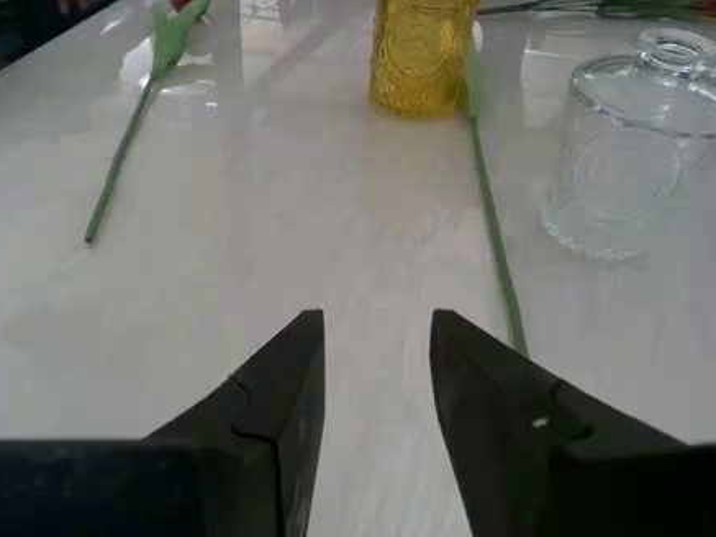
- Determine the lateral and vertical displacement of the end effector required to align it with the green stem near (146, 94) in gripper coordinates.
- 13.1cm left, 2.6cm up
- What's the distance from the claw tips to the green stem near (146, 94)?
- Roughly 29.6cm
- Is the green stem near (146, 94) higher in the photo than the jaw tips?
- Yes
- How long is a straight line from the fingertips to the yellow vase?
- Roughly 26.6cm
